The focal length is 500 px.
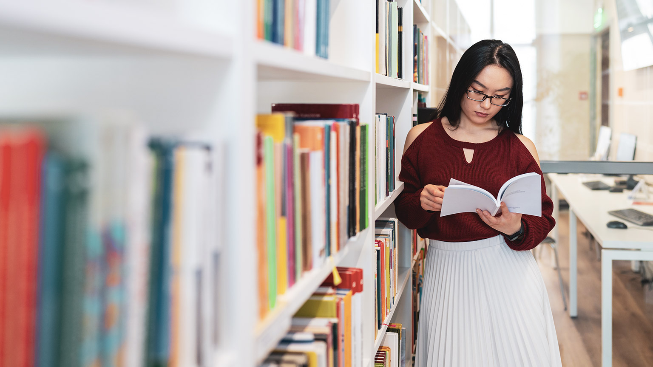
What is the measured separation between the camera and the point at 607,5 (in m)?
2.78

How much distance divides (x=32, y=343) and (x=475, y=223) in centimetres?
158

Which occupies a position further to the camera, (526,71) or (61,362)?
(526,71)

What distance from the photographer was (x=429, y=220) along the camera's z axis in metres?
1.84

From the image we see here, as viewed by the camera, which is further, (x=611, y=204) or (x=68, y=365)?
(x=611, y=204)

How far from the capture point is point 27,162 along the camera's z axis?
0.38 m

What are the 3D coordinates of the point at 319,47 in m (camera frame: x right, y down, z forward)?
(-0.01, -0.27, 1.00)

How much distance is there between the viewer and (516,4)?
2900mm

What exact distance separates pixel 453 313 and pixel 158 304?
1.50m

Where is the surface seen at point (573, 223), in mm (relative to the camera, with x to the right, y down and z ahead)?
(1473, 237, 3012)

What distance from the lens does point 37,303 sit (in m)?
0.40

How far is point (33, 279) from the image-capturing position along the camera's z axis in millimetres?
398

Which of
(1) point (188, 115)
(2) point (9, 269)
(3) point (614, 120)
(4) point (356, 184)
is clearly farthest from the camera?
(3) point (614, 120)

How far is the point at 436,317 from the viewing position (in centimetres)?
186

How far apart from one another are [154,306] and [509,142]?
1596 millimetres

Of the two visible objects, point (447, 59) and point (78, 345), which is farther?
point (447, 59)

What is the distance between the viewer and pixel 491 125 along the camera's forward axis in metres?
1.92

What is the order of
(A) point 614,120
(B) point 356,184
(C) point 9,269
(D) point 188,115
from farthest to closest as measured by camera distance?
(A) point 614,120, (B) point 356,184, (D) point 188,115, (C) point 9,269

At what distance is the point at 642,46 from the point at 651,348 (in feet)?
5.51

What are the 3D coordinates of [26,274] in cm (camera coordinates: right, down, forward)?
(-23, 7, 39)

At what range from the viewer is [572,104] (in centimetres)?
287

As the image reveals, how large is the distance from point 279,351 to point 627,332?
280 cm

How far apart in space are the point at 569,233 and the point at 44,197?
3.17 metres
